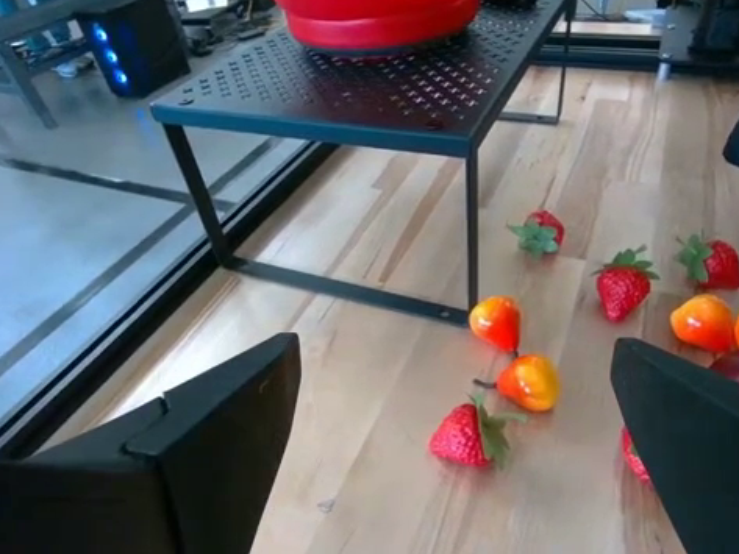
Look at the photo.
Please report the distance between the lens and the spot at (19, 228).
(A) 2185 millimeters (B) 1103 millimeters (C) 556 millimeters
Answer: A
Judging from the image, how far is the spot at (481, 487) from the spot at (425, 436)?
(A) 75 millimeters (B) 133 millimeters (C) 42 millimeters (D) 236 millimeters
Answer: C
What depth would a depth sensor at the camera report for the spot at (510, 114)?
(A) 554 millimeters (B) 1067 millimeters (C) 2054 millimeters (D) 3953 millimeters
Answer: A
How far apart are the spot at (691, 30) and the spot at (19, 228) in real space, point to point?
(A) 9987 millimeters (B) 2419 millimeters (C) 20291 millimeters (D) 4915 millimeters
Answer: B
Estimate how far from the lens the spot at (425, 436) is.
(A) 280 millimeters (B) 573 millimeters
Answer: A
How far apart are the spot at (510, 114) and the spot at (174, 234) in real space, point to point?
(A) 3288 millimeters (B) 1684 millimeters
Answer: B
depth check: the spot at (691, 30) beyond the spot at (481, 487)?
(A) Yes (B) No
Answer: A
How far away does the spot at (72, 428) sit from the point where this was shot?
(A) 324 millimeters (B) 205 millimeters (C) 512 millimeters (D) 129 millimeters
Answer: A
